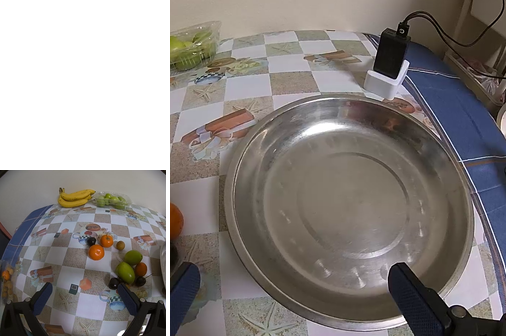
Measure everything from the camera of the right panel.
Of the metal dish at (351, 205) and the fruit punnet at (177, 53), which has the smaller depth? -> It's the metal dish.
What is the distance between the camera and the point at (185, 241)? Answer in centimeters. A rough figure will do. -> Roughly 16 centimeters from the viewpoint.
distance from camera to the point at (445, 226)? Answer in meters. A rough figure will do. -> The depth is 0.21 meters.
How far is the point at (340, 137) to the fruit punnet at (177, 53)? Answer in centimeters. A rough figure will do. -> approx 33 centimeters
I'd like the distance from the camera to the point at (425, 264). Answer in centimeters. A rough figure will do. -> About 18 centimeters from the camera.
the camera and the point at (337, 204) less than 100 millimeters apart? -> no
